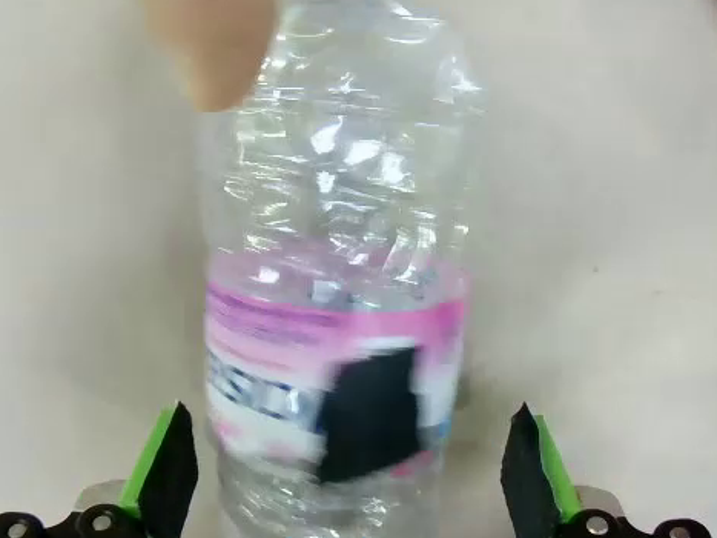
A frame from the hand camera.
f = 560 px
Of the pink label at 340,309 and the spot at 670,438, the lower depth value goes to the pink label at 340,309.
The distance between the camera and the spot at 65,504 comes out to 6.2 inches.
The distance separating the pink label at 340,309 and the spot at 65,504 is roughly 5.1 inches.
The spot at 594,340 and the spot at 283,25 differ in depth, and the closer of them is the spot at 283,25.
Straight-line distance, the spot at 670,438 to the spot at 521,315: 3.2 inches.
